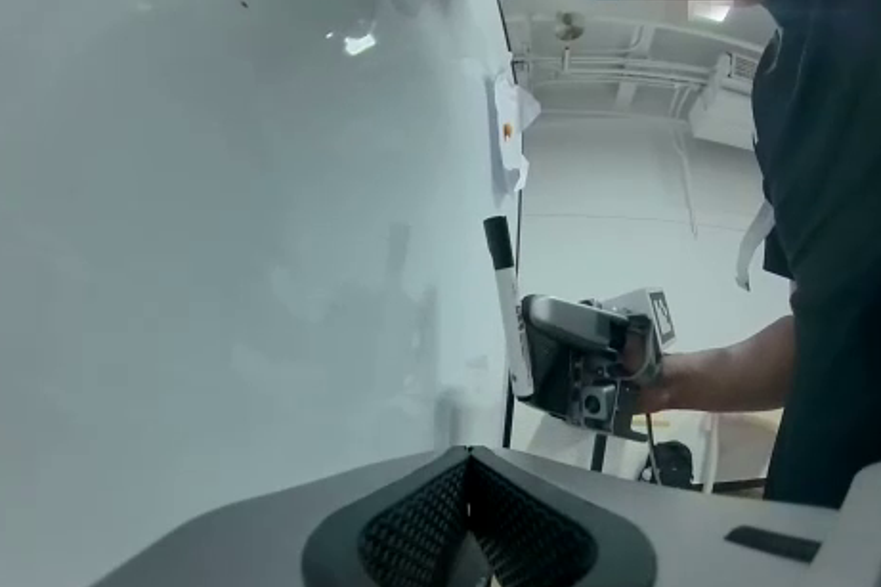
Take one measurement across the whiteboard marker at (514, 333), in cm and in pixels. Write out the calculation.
Physical span ≈ 14.1 cm
Opposite edges: (494, 216), (526, 397)
Apparent span = √((526 − 494)² + (397 − 216)²) = 184 px
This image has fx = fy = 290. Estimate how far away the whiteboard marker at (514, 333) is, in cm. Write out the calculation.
Depth = focal length × physical span / apparent span = 290 × 14.1 / 184 = 22.2 cm
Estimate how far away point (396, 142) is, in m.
0.148
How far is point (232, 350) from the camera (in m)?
0.072
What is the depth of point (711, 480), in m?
1.581
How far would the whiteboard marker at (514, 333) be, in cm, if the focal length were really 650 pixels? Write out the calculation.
Depth = focal length × physical span / apparent span = 650 × 14.1 / 184 = 49.8 cm
